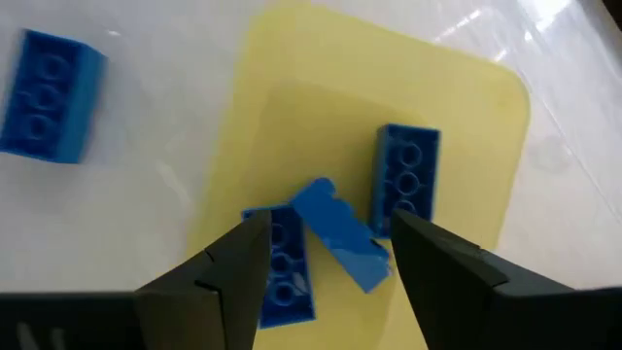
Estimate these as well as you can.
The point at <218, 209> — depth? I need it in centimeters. 19.0
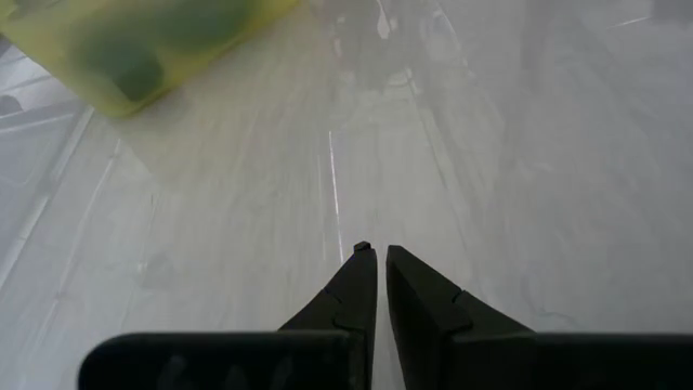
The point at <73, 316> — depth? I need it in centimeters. 14.1
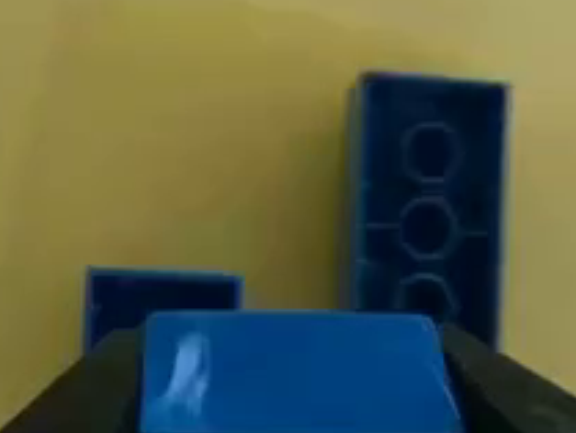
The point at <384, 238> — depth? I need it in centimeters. 19.2
